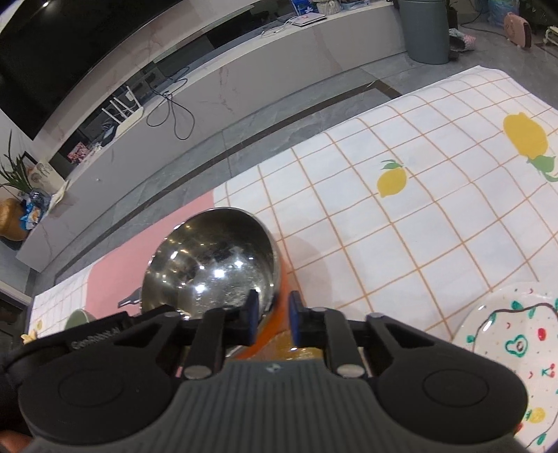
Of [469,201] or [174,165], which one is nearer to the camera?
[469,201]

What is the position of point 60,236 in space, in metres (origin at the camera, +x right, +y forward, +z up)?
(-1.483, 1.348, -0.012)

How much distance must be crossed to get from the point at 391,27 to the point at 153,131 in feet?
4.188

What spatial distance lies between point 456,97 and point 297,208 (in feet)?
0.884

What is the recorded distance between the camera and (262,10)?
97.2 cm

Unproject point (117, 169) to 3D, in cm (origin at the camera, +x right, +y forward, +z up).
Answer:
(-83.5, 116.7, 34.2)

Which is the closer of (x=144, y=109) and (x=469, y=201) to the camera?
(x=469, y=201)

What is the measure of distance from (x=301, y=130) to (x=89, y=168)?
3.603 ft

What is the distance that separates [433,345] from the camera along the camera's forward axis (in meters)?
0.063

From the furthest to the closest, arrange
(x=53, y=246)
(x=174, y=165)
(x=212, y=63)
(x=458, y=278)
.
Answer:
(x=53, y=246), (x=174, y=165), (x=212, y=63), (x=458, y=278)

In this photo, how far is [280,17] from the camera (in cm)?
102.3

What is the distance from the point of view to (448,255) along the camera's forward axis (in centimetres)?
17.6

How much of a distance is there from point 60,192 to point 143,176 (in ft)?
2.058

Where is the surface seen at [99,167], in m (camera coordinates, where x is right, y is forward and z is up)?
(-0.926, 1.118, 0.355)

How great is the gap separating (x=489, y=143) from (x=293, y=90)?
1096mm

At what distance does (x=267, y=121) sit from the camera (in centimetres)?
108.0

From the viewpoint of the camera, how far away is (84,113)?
1065 mm

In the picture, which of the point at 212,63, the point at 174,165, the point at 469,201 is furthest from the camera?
the point at 174,165

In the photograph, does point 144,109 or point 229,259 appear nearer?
point 229,259

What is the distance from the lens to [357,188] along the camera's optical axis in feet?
0.796

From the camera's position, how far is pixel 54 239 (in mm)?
1344

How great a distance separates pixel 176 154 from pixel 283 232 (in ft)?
3.792

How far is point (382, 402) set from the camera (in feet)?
0.143
